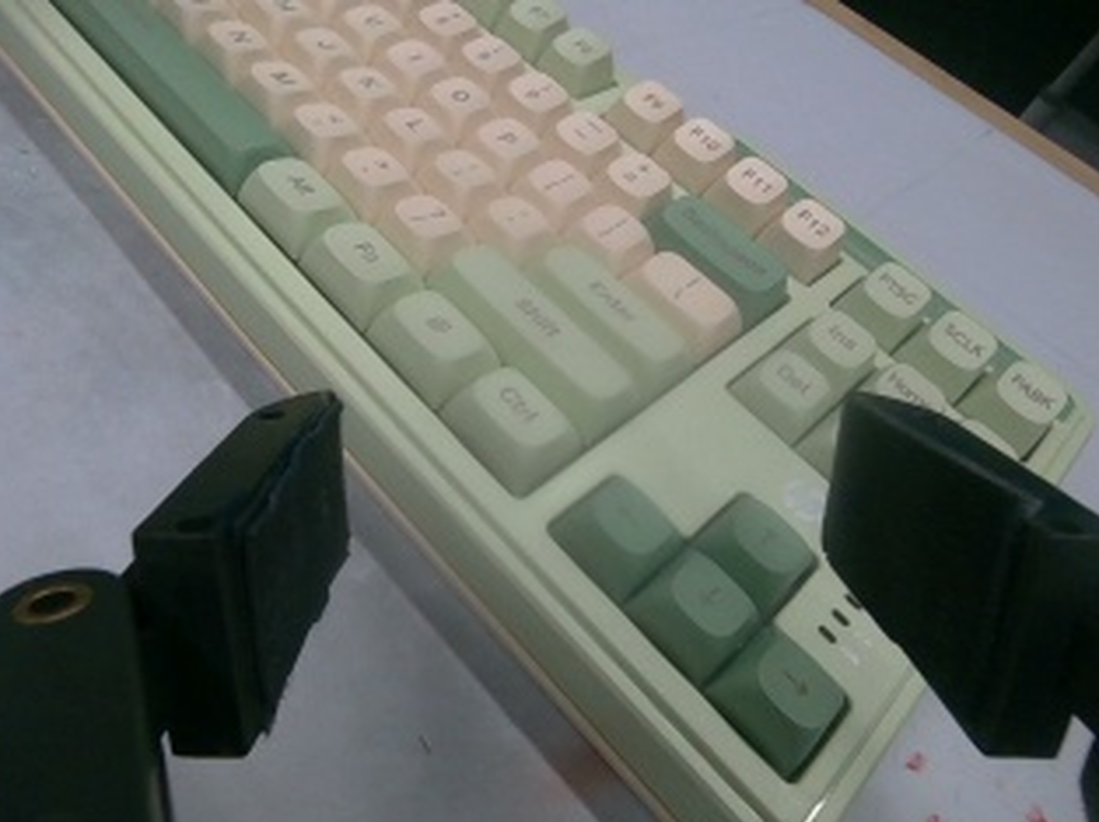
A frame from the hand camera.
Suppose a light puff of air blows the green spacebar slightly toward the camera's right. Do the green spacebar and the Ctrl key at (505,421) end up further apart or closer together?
closer together
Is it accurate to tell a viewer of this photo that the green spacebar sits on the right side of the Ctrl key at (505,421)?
no
